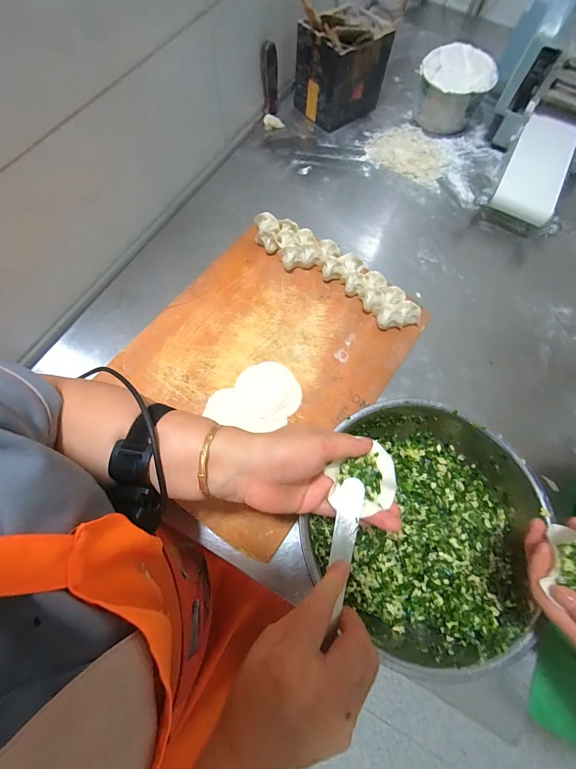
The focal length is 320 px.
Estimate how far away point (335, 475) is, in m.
0.302
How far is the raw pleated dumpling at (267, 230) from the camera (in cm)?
57.2
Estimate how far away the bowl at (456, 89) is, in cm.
71.0
